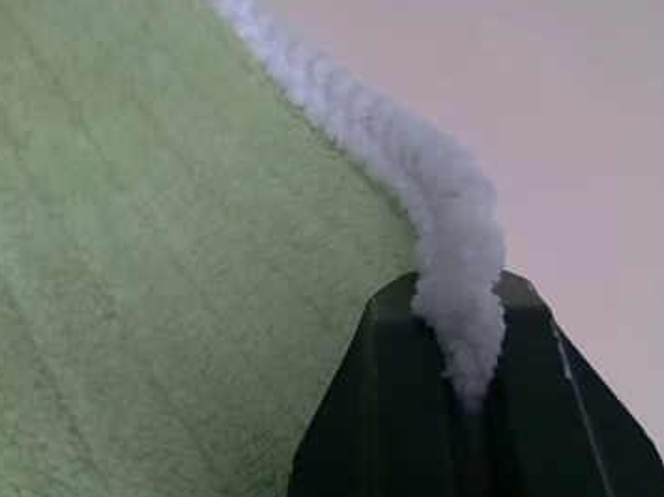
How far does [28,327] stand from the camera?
0.296ft

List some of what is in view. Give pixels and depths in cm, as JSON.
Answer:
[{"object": "edging", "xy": [339, 113], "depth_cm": 12.3}]

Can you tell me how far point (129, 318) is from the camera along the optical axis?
94 mm

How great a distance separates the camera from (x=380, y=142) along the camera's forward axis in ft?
0.39

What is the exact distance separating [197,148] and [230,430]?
0.04 m

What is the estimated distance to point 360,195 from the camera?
0.11 meters

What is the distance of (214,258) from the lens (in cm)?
10.3

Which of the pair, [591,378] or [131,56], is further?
[131,56]

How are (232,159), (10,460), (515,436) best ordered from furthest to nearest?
(232,159), (10,460), (515,436)

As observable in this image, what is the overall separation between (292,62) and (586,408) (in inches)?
3.43

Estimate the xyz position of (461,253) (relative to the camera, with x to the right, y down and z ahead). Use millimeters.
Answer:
(14, 1, 82)

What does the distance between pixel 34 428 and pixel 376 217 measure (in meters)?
0.06

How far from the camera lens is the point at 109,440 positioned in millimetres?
84

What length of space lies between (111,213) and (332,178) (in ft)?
0.11

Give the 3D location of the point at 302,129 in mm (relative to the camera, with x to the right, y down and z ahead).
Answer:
(-5, -19, 121)

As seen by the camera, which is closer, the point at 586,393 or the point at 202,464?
the point at 586,393

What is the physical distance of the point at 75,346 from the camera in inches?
3.55

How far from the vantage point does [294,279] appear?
0.10 meters
